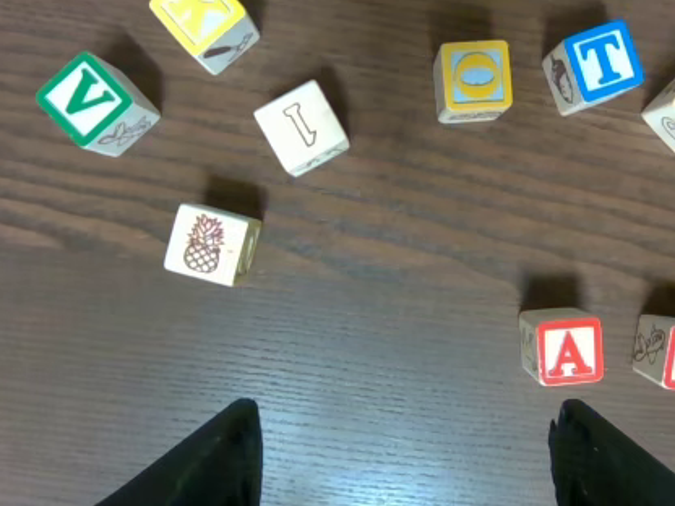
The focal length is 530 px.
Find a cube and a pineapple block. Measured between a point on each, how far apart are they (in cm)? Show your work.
Cube: at (591, 67), depth ≈ 23.1 cm
Pineapple block: at (210, 253), depth ≈ 22.5 cm
Difference in the image plane ≈ 18.5 cm
Depth difference = 23.1 - 22.5 = 0.6 cm
Distance = √(difference in the image plane² + depth difference²) = √(18.5² + 0.6²) = 18.5 cm
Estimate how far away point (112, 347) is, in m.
0.254
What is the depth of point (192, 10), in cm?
22.0
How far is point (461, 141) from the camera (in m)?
0.260
